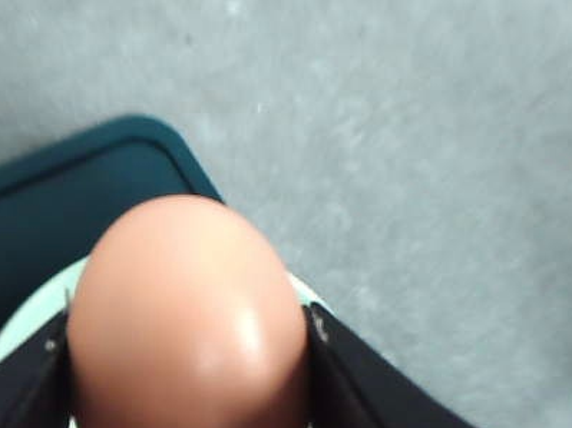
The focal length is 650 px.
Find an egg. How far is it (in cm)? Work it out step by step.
Position in the image: (185, 328)
Edge pixels: (71, 357), (306, 350)
Span in the image = √((306 − 71)² + (357 − 350)²) = 235 px
Real span ≈ 3.8 cm
Distance = focal length × real span / span in the image = 650 × 3.8 / 235 = 10.5 cm
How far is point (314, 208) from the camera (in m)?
0.331
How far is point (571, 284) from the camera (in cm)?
34.2
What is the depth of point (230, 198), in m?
0.323
